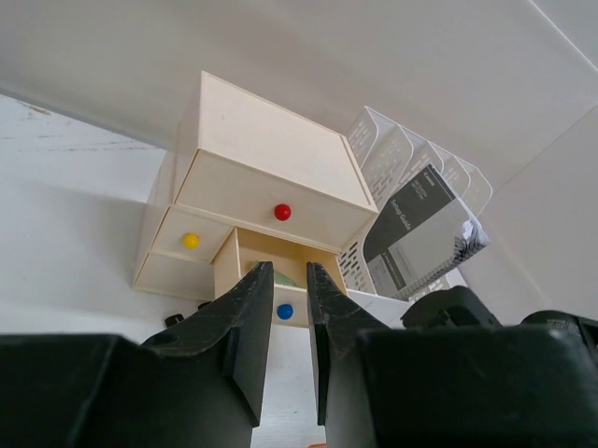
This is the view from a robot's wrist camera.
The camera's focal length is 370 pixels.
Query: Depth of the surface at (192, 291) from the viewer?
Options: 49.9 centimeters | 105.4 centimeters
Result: 49.9 centimeters
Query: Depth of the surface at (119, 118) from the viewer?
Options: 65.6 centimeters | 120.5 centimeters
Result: 65.6 centimeters
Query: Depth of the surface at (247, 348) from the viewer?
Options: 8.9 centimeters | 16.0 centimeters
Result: 8.9 centimeters
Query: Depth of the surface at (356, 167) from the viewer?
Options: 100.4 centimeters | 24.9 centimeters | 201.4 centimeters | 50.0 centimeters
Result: 50.0 centimeters
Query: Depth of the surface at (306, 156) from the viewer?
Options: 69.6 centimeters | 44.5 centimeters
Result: 44.5 centimeters
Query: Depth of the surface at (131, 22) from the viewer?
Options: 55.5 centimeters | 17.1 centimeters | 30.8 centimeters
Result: 55.5 centimeters
